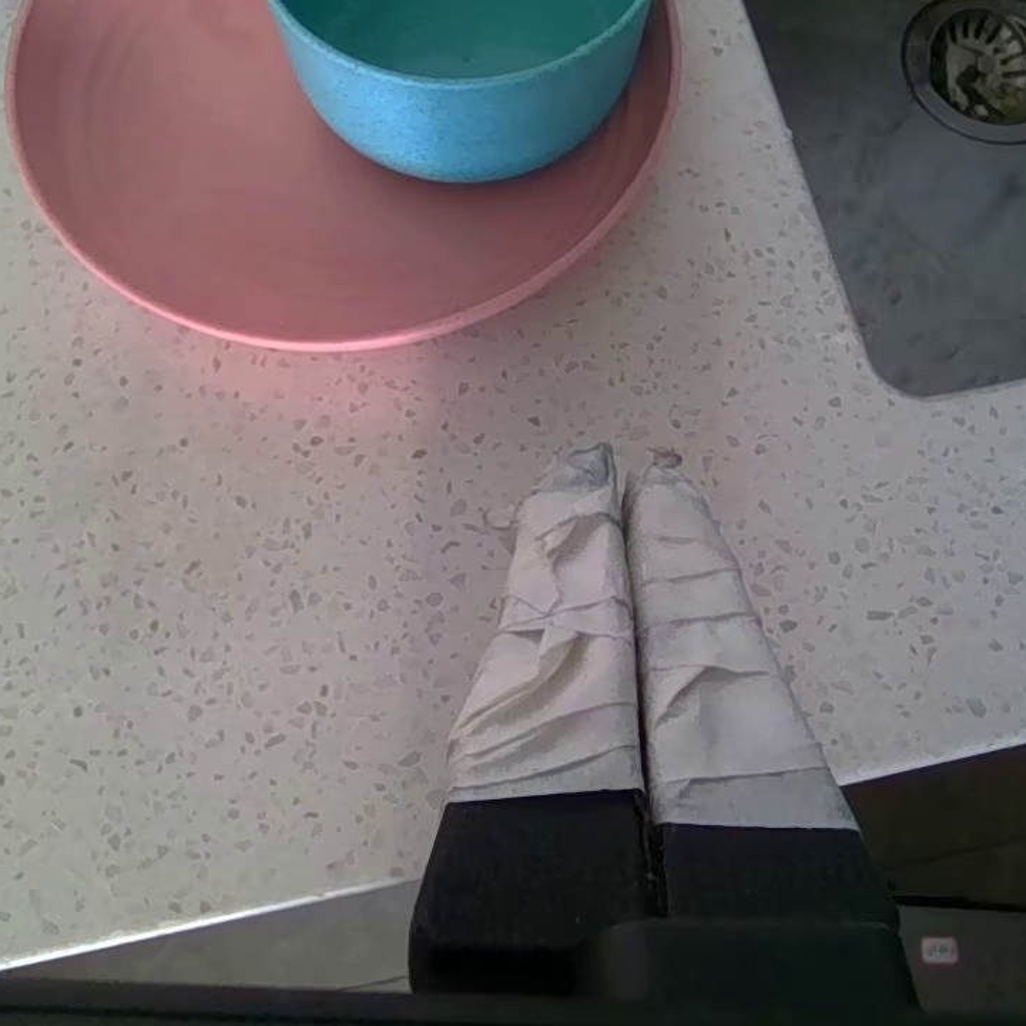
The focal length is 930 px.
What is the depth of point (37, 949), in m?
0.237
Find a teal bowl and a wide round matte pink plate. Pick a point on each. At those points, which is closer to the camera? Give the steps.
Teal bowl: pixel (465, 87), depth ≈ 24.8 cm
Wide round matte pink plate: pixel (287, 247), depth ≈ 28.6 cm
Comparison: 24.8 < 28.6
Answer: teal bowl
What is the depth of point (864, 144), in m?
0.314
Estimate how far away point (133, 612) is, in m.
0.263
